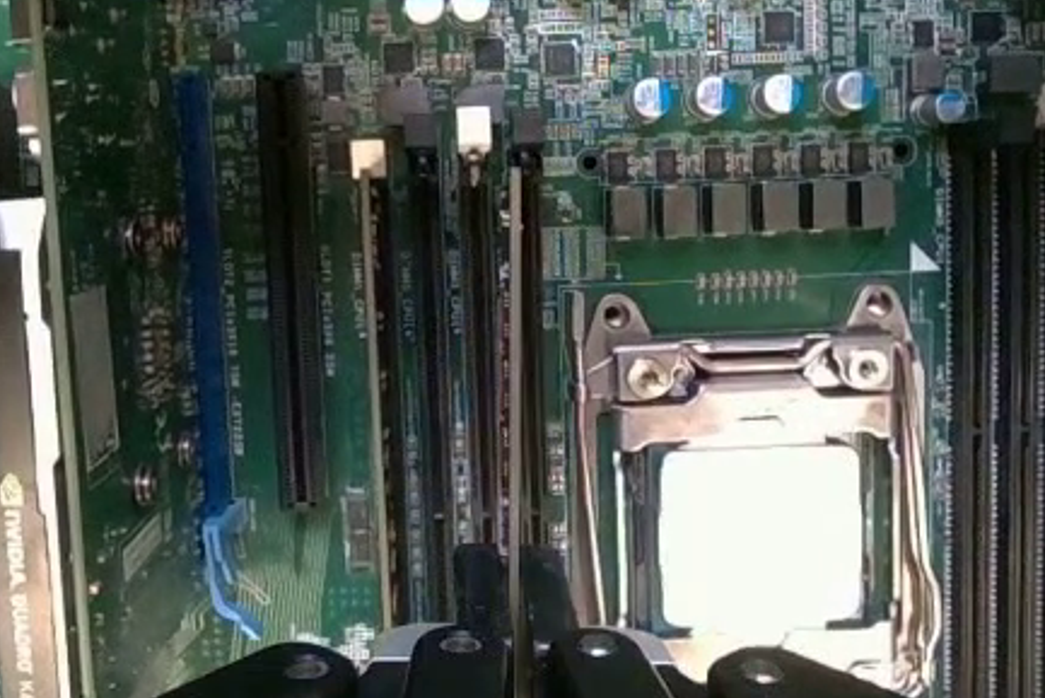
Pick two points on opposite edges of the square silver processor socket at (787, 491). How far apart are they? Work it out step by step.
True size: about 6.6 cm
Edge pixels: (618, 500), (926, 484)
Apparent size = sqrt((926 - 618)^2 + (500 - 484)^2) = 308 px
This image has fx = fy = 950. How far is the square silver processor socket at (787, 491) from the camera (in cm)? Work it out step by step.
Distance from the camera = focal length * true size / apparent size = 950 * 6.6 / 308 = 20.4 cm
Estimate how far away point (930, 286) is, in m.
0.20
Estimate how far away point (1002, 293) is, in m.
0.20
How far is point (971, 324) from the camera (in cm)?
19.9
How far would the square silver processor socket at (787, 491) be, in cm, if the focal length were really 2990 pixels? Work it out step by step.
Distance from the camera = focal length * true size / apparent size = 2990 * 6.6 / 308 = 64.1 cm
